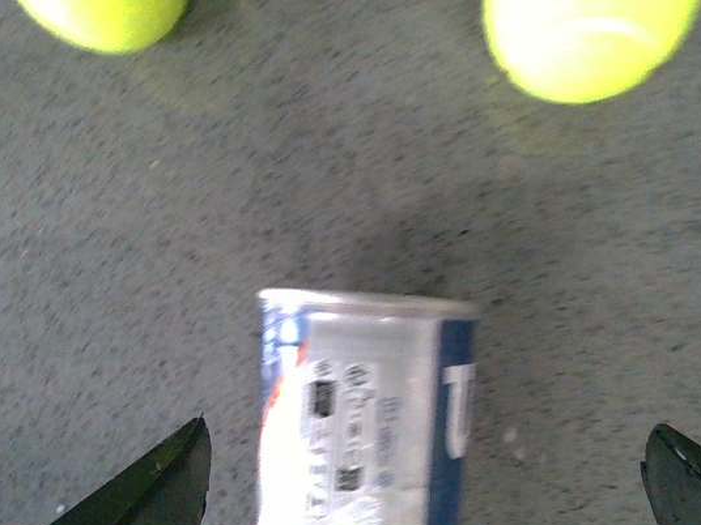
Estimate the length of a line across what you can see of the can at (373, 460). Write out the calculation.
Real size ≈ 6.5 cm
Endpoints: (260, 457), (461, 463)
Size in the image = √((461 - 260)² + (463 - 457)²) = 201 px
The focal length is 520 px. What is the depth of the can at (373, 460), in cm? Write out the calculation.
Depth = focal length × real size / size in the image = 520 × 6.5 / 201 = 16.8 cm
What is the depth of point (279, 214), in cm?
23.2
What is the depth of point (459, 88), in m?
0.21
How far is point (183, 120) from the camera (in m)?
0.24
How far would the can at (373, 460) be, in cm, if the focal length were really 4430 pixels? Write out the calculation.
Depth = focal length × real size / size in the image = 4430 × 6.5 / 201 = 143.3 cm
